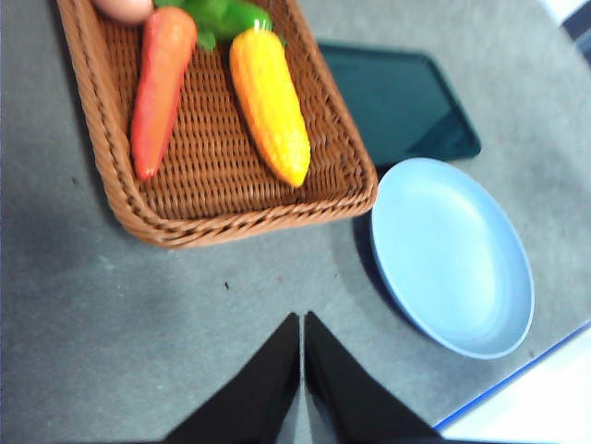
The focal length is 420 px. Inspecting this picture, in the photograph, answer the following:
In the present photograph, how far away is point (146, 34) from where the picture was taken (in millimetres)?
315

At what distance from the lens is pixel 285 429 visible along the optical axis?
0.09 metres

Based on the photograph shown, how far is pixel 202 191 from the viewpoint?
1.036 ft

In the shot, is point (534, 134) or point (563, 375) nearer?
point (563, 375)

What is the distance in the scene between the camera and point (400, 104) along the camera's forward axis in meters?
0.50

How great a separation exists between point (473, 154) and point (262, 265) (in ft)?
1.11

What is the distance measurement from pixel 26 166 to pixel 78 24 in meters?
0.10

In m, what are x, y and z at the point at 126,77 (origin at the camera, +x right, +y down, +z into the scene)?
(-0.136, -0.112, 0.326)

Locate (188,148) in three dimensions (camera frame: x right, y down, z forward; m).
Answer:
(-0.089, -0.058, 0.328)

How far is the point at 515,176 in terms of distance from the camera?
22.32 inches

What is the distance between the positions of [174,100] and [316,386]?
10.45 inches

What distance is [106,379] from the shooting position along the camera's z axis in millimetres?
248

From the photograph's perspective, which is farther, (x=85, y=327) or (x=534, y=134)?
(x=534, y=134)

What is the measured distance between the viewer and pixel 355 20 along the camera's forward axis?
0.54 meters

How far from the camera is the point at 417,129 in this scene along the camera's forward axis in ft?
1.63

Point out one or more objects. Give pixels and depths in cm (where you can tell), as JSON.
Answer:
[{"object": "grey table", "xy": [111, 324], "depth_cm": 26.2}, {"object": "black tray", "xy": [397, 102], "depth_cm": 50.0}, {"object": "corn", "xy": [270, 104], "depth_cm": 33.3}, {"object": "green vegetable", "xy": [222, 16], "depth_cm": 36.0}, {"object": "basket", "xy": [231, 208]}, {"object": "pinkish round fruit", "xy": [124, 8]}]

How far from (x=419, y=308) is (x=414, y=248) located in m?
0.06

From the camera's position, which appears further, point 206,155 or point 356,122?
point 356,122
